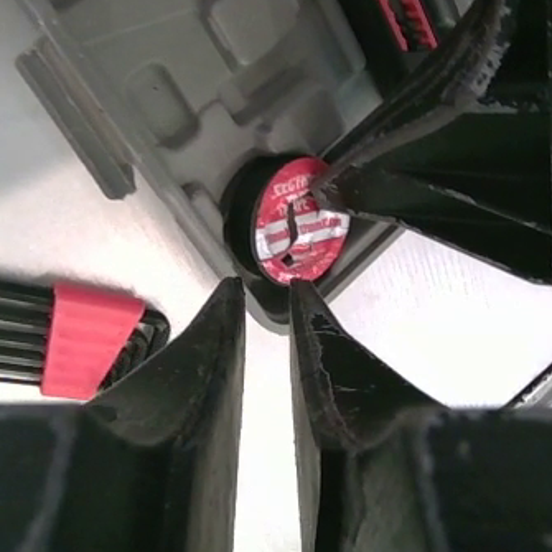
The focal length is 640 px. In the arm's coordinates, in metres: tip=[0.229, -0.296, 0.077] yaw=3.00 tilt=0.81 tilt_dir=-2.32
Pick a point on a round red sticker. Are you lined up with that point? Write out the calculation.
Round red sticker: pixel (297, 239)
Where the gripper would land if lowered straight down: (161, 234)
Offset right in the image ≈ 0.038 m
Offset up in the image ≈ -0.002 m
Image right, in the arm's axes = (cos(yaw), sin(yaw)) = (cos(3.00), sin(3.00)) = (-0.990, 0.141)
Image up, in the arm's axes = (-sin(yaw), cos(yaw)) = (-0.141, -0.990)
Move = offset right × image right + offset up × image up = 0.038 × (-0.990, 0.141) + (-0.002) × (-0.141, -0.990) = (-0.037, 0.007) m
Target = tip + move = (0.229, -0.296) + (-0.037, 0.007) = (0.192, -0.289) m
Distance to move = √((-0.037)² + 0.007²) = 0.038 m
Lined up (within 0.02 m)? 0.038 ≥ 0.02, so no
